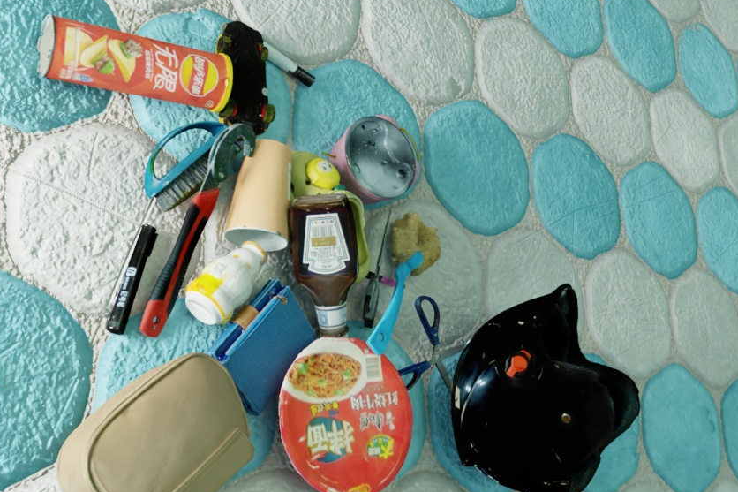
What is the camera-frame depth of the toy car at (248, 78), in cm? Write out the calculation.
Opposite edges: (250, 27), (254, 134)
Physical span parallel to the image plane ≈ 13.7 cm
Span in the image = √((254 - 250)² + (134 - 27)²) = 107 px
Focal length ≈ 810 px
Distance from the camera = focal length · physical span / span in the image = 810 · 13.7 / 107 = 103.7 cm
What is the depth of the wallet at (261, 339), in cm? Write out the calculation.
Opposite edges: (277, 280), (252, 414)
Physical span parallel to the image plane ≈ 16.2 cm
Span in the image = √((277 - 252)² + (414 - 280)²) = 136 px
Distance from the camera = focal length · physical span / span in the image = 810 · 16.2 / 136 = 96.5 cm
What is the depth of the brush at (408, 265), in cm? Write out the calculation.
Opposite edges: (414, 212), (380, 354)
Physical span parallel to the image plane ≈ 19.2 cm
Span in the image = √((414 - 380)² + (354 - 212)²) = 146 px
Distance from the camera = focal length · physical span / span in the image = 810 · 19.2 / 146 = 106.5 cm
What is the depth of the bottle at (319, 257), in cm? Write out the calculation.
Opposite edges: (320, 195), (330, 337)
Physical span parallel to the image plane ≈ 17.5 cm
Span in the image = √((330 - 320)² + (337 - 195)²) = 142 px
Distance from the camera = focal length · physical span / span in the image = 810 · 17.5 / 142 = 99.8 cm
